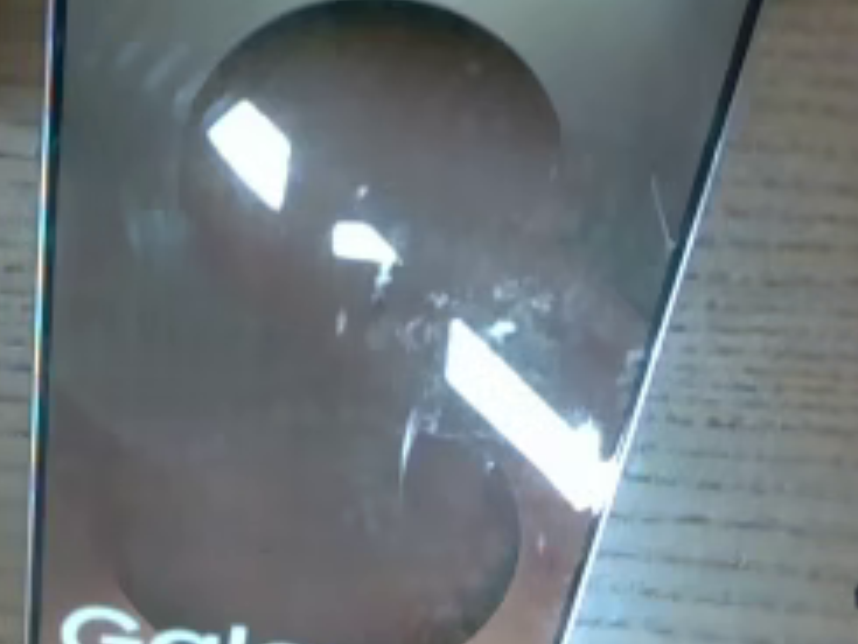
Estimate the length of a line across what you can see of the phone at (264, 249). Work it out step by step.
Actual size ≈ 7.6 cm
Endpoints: (42, 218), (666, 307)
Apparent size = √((666 - 42)² + (307 - 218)²) = 630 px
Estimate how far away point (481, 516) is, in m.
0.154
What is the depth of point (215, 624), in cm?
16.2
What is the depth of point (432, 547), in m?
0.156
